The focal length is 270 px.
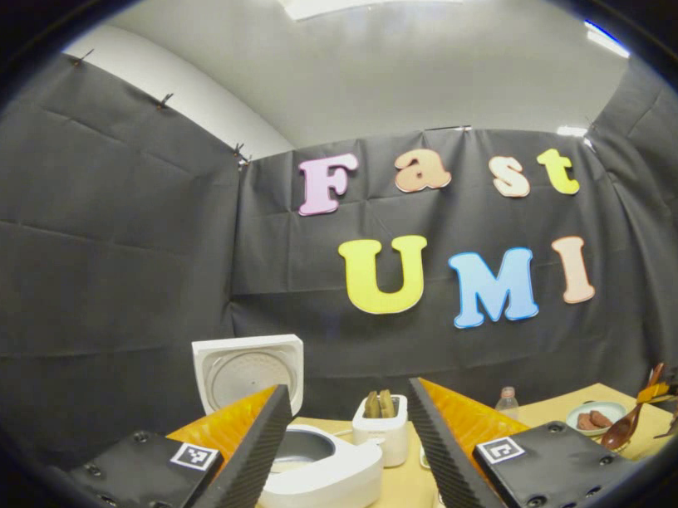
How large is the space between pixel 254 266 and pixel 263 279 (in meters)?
0.093

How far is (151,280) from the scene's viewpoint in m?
0.817

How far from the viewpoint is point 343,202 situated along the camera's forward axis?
3.836ft

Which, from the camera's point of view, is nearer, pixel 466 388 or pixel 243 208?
pixel 466 388

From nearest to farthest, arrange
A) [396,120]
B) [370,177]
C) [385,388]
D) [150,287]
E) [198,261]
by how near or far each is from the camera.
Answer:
[150,287], [385,388], [198,261], [370,177], [396,120]

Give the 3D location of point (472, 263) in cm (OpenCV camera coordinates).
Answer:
(52.5, 3.7, 95.2)

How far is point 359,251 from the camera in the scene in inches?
42.02

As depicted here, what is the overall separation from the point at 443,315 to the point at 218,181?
4.241ft

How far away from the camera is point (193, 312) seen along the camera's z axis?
974 mm

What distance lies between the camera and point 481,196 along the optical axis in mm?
1020

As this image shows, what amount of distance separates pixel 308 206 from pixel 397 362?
86.0 cm

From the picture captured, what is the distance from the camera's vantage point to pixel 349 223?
44.41 inches

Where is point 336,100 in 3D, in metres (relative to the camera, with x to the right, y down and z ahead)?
(-0.036, -1.943, 2.498)

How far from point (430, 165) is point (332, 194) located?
19.05 inches

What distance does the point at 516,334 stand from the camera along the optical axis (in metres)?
0.818

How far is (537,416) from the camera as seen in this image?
0.519m

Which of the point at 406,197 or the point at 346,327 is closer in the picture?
the point at 346,327

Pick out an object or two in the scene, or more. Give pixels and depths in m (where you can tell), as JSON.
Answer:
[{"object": "white chopstick holder", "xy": [381, 432], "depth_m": 0.450}, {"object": "white rice cooker", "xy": [319, 481]}]
